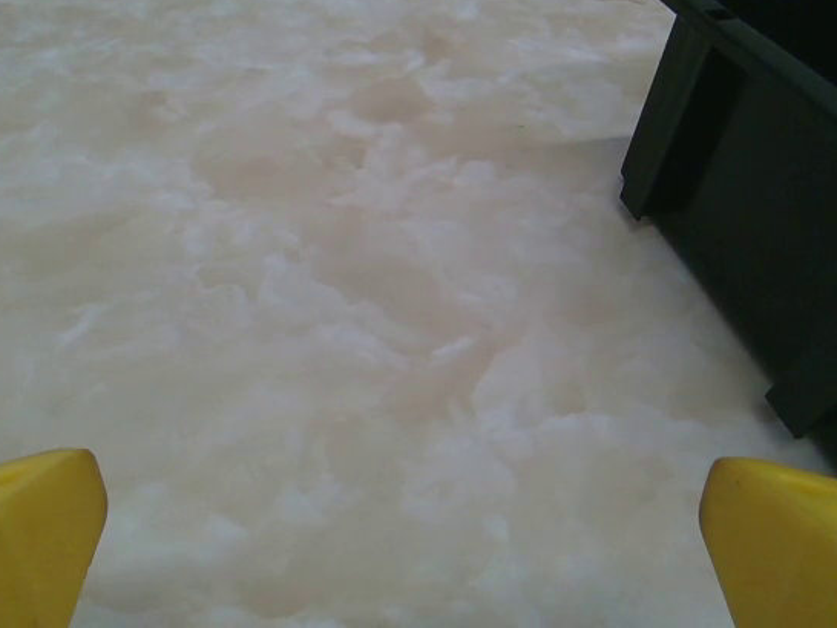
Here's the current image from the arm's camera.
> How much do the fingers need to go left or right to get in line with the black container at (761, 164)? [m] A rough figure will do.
right: 0.10 m
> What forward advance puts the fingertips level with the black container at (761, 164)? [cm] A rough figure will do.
10 cm
